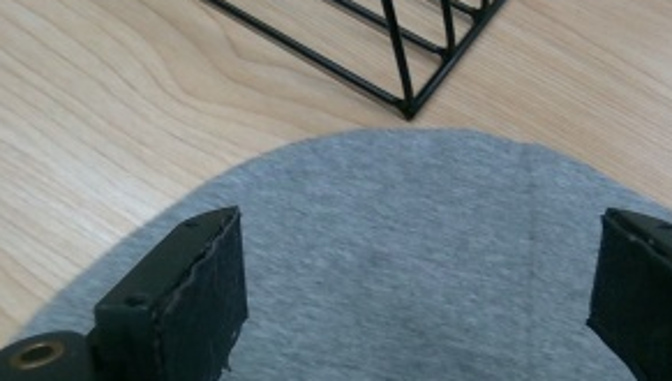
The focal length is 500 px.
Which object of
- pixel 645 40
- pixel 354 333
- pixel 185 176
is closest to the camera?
pixel 354 333

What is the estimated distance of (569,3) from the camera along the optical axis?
0.732ft

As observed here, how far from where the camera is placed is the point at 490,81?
194 millimetres

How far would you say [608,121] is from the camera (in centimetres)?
18.8

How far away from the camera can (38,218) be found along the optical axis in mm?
151

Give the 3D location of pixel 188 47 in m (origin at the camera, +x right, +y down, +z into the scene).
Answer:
(-0.054, -0.052, 0.190)

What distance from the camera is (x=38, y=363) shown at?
6.4cm

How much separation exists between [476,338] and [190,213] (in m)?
0.09

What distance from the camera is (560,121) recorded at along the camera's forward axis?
18.6cm

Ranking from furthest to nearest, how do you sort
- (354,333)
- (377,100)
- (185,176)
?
(377,100) > (185,176) > (354,333)

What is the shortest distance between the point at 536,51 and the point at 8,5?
20.3 cm

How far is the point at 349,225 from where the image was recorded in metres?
0.15

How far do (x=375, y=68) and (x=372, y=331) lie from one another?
0.333ft

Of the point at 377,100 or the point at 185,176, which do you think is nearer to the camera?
the point at 185,176

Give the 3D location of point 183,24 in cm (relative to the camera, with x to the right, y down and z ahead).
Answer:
(-5.7, -6.3, 19.6)

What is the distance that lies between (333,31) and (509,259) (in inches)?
4.39

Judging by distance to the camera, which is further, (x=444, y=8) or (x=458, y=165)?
(x=444, y=8)

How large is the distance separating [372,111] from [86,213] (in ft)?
0.32

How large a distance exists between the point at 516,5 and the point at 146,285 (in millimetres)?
205

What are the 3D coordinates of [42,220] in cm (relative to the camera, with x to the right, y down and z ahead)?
(-8.4, 0.9, 15.1)

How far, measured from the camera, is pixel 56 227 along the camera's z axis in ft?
0.49

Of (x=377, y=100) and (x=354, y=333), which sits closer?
(x=354, y=333)

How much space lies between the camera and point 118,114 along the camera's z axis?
17.2 cm
